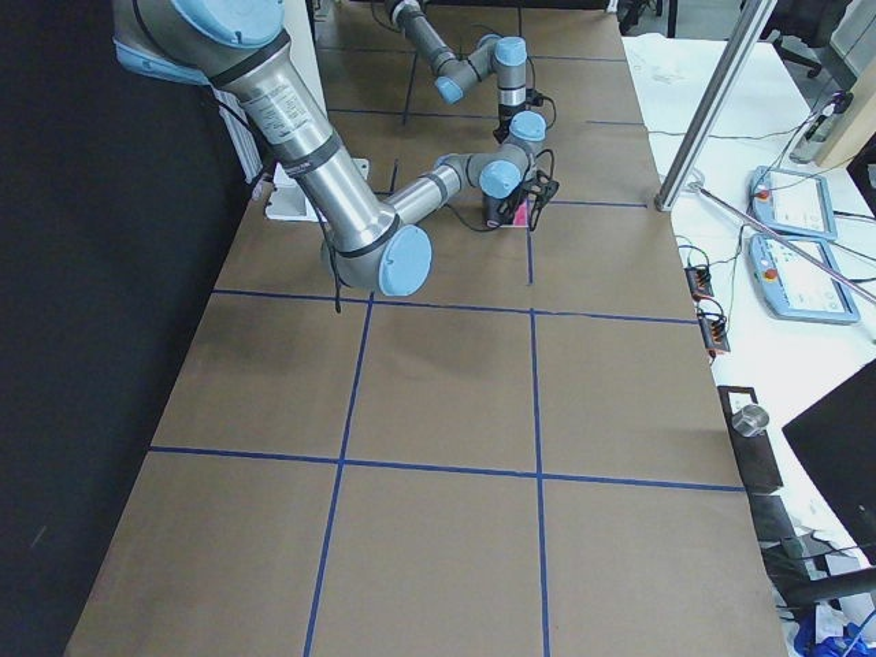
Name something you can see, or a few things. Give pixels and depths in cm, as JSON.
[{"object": "small metal cup", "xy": [752, 420], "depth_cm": 108.0}, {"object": "reacher grabber stick", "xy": [696, 179], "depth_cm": 164.9}, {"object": "aluminium frame post", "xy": [749, 26], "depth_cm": 102.6}]
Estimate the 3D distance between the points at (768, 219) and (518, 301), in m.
0.873
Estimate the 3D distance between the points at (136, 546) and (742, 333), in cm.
146.0
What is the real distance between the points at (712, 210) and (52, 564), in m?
1.876
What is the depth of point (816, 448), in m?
0.937
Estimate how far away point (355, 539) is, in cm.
93.6
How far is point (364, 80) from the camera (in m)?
1.824
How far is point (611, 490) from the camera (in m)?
0.989
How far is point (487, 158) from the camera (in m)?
1.087
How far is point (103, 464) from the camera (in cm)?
104.4
